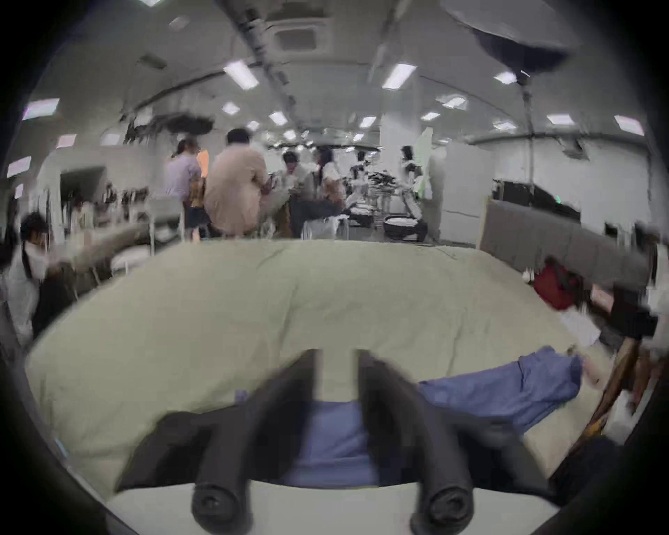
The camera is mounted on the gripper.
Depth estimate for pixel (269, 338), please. 36.0 cm
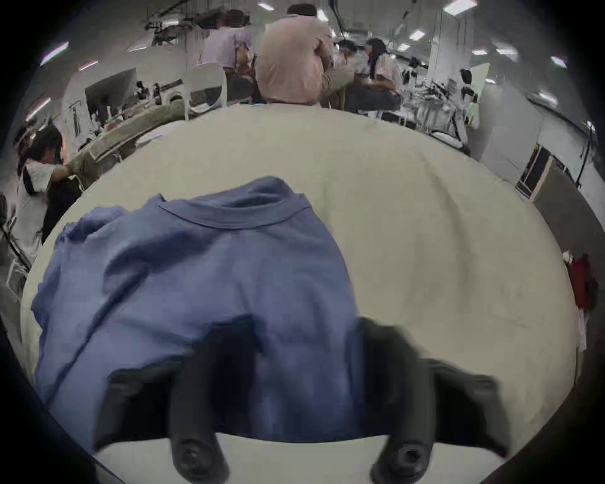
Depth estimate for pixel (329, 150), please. 27.8 cm
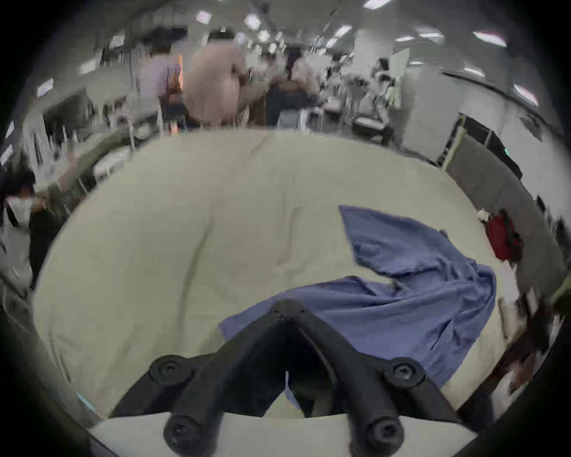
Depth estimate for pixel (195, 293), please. 23.0 cm
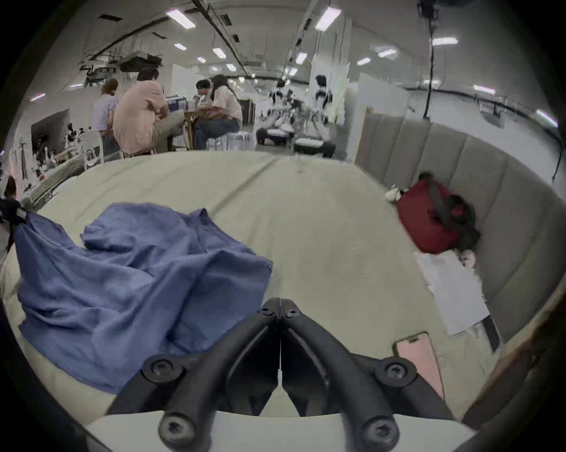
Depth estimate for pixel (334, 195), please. 49.7 cm
